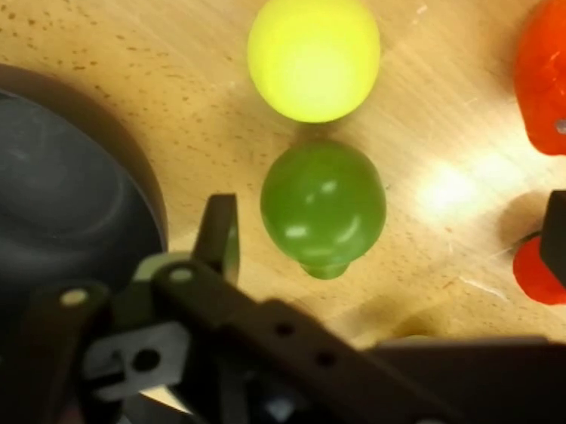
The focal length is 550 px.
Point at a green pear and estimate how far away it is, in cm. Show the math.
Location: (324, 203)
Endpoints: (278, 158), (369, 249)
Apparent size = sqrt((369 - 278)^2 + (249 - 158)^2) = 129 px
True size ≈ 6.2 cm
Depth = focal length * true size / apparent size = 550 * 6.2 / 129 = 26.4 cm
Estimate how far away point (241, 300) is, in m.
0.099
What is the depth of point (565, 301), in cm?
30.5
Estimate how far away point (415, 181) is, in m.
0.310
